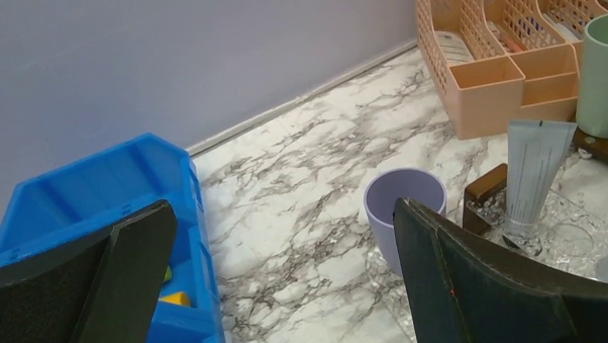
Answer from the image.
Prompt: As the wrist camera sees it, which direction, left or right, brings the gripper toward contact with the tube seen at x=537, y=143?
A. left
B. right
Response: B.

Prompt: Suppose the lilac cup seen at x=414, y=183 leans over sideways onto the tube seen at x=537, y=143. Which side of the lilac cup seen at x=414, y=183 should be propped, left or right, camera's view?
A. right
B. left
Response: A.

Prompt: Suppose the gripper grabbed at its current spot and missed the lilac cup seen at x=414, y=183; from the camera's view, was the lilac cup seen at x=414, y=183 to the right or left of the miss?
A. left
B. right
Response: B.

